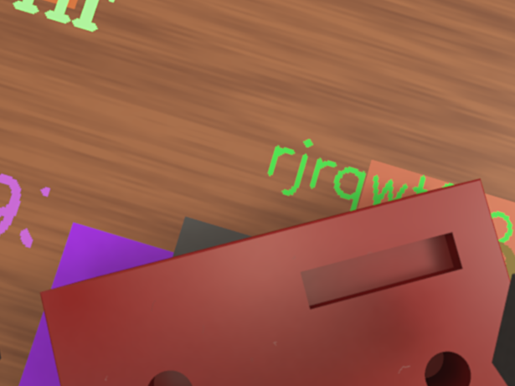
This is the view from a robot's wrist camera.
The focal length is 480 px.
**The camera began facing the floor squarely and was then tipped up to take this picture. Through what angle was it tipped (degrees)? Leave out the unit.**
5

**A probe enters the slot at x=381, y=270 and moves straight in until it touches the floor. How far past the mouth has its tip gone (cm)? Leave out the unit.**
0.6

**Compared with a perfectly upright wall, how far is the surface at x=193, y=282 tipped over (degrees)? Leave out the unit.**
90

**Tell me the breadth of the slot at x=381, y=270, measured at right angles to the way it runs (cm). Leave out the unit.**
1.0

